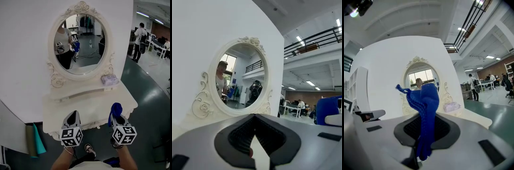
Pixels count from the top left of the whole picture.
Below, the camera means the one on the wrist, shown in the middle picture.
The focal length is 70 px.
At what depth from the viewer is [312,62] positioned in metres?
2.059

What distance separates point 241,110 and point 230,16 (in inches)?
33.04

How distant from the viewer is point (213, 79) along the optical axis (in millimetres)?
416

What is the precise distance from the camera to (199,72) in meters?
0.366

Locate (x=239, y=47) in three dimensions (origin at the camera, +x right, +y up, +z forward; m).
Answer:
(-0.147, 0.319, 0.542)

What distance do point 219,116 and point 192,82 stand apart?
28.8 centimetres

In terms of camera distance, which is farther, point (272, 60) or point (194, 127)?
point (272, 60)

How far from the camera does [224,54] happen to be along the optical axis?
0.454 m

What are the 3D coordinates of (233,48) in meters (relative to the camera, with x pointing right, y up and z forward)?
(-0.187, 0.292, 0.503)

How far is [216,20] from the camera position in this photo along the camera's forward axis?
0.389m

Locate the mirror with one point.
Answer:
(241,78)

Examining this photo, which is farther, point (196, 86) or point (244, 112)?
point (244, 112)

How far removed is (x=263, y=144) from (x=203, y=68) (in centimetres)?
49.8

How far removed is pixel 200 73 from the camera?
37.4 centimetres

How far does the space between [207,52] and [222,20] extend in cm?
32.8

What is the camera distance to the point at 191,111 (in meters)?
0.338

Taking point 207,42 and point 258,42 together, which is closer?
point 207,42

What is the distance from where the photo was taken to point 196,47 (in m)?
0.338
